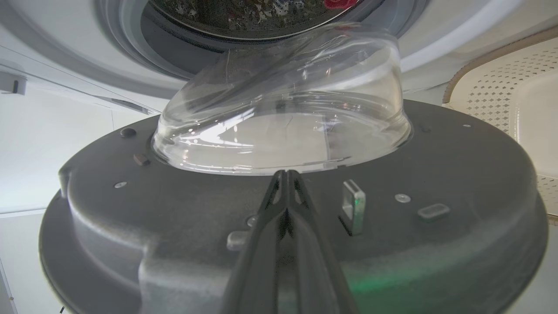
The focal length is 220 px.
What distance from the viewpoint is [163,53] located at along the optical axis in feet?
0.896

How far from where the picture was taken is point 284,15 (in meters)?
0.324

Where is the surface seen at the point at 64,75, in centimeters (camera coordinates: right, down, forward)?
(-25.4, -9.6, 24.3)

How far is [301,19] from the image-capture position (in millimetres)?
331

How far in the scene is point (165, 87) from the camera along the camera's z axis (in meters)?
0.350

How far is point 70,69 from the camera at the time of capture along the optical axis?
9.21 inches

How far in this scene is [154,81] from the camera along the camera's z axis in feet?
1.076

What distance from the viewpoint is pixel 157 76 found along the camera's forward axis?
31.2cm

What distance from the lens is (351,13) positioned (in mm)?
326

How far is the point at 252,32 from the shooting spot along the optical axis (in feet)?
1.042
